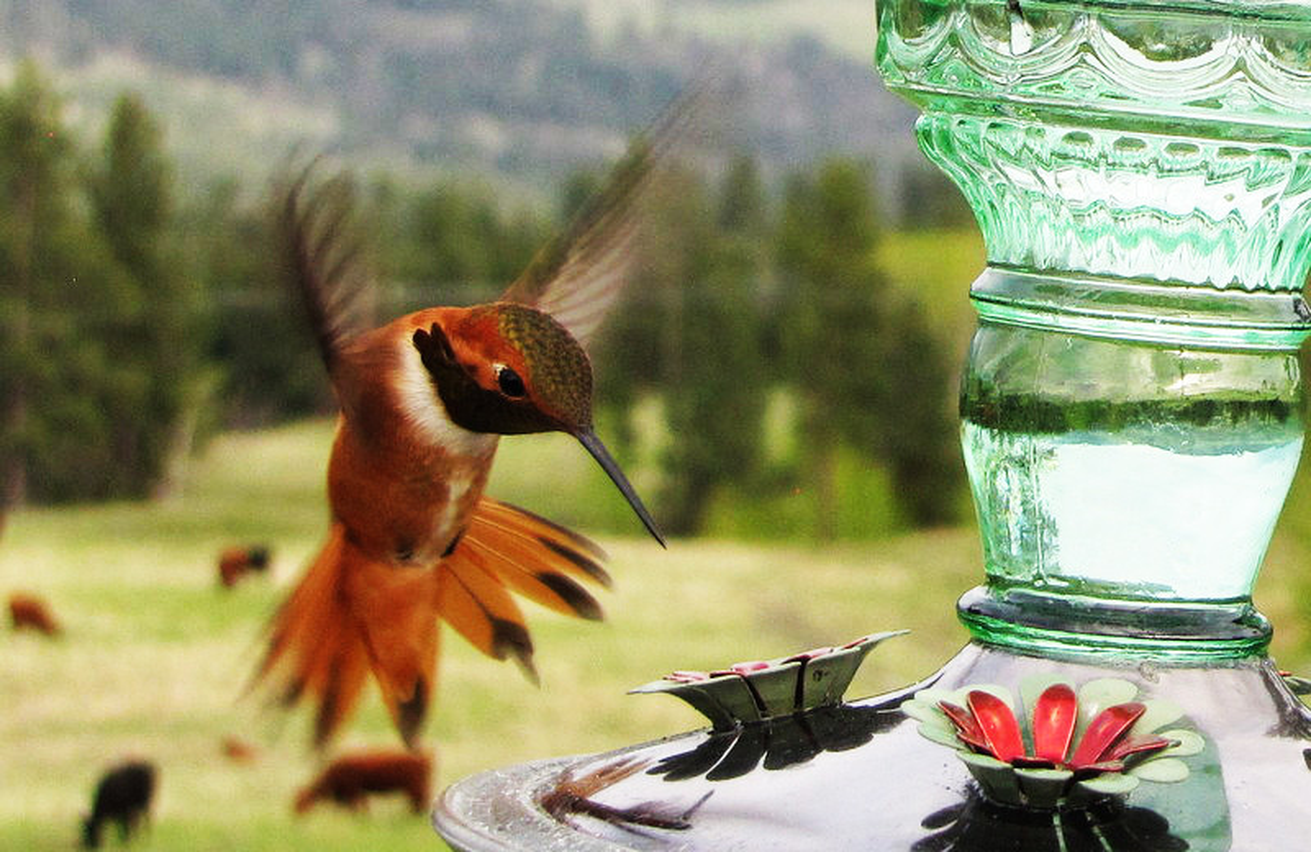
**Question:** Please give distance of the metal feeding port at 771,684 from the red plastic flower at 1056,739. Give it in millimeters. Roughly is fine. Format: JSON
**Answer:** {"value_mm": 47}

**Question:** How far is the spot at 1144,508 to the hummingbird at 448,451 (millimeters)? Roughly is fine. Format: JSON
**Answer:** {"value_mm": 119}

**Question:** Estimate how far from the lens the metal feeding port at 771,684 is. Give it in millimeters. Roughly is fine. Format: JSON
**Answer:** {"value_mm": 369}

